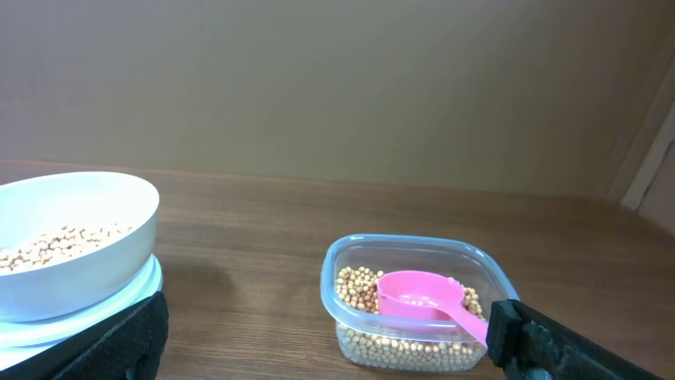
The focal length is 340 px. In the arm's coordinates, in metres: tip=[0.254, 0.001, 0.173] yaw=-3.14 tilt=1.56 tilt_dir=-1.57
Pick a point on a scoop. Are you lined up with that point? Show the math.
Scoop: at (422, 293)
Where the gripper would land, going straight down: below the picture
Gap right in the picture ≈ 0.091 m
Gap up in the picture ≈ 0.176 m
Picture right, in the arm's axes = (cos(yaw), sin(yaw)) = (cos(-3.14), sin(-3.14)) = (-1.000, -0.002)
Picture up, in the arm's axes = (-sin(yaw), cos(yaw)) = (0.002, -1.000)
Move = gap right × picture right + gap up × picture up = 0.091 × (-1.000, -0.002) + 0.176 × (0.002, -1.000) = (-0.091, -0.176) m
Goal = tip + move = (0.254, 0.001) + (-0.091, -0.176) = (0.163, -0.175) m
Distance to move = √((-0.091)² + (-0.176)²) = 0.198 m
Lined up (within 0.02 m)? 0.198 ≥ 0.02, so no
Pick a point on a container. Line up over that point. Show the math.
Container: at (422, 243)
Where the gripper would land, going straight down: below the picture
Gap right in the picture ≈ 0.094 m
Gap up in the picture ≈ 0.215 m
Picture right, in the arm's axes = (cos(yaw), sin(yaw)) = (cos(-3.14), sin(-3.14)) = (-1.000, -0.002)
Picture up, in the arm's axes = (-sin(yaw), cos(yaw)) = (0.002, -1.000)
Move = gap right × picture right + gap up × picture up = 0.094 × (-1.000, -0.002) + 0.215 × (0.002, -1.000) = (-0.094, -0.215) m
Goal = tip + move = (0.254, 0.001) + (-0.094, -0.215) = (0.160, -0.214) m
Distance to move = √((-0.094)² + (-0.215)²) = 0.235 m
Already lined up (within 0.02 m)? 0.235 ≥ 0.02, so no
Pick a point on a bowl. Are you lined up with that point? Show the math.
Bowl: at (84, 269)
Where the gripper would land, going straight down: below the picture
Gap right in the picture ≈ -0.175 m
Gap up in the picture ≈ 0.124 m
Picture right, in the arm's axes = (cos(yaw), sin(yaw)) = (cos(-3.14), sin(-3.14)) = (-1.000, -0.002)
Picture up, in the arm's axes = (-sin(yaw), cos(yaw)) = (0.002, -1.000)
Move = gap right × picture right + gap up × picture up = -0.175 × (-1.000, -0.002) + 0.124 × (0.002, -1.000) = (0.175, -0.124) m
Goal = tip + move = (0.254, 0.001) + (0.175, -0.124) = (0.429, -0.123) m
Distance to move = √(0.175² + (-0.124)²) = 0.214 m
Lined up (within 0.02 m)? 0.214 ≥ 0.02, so no
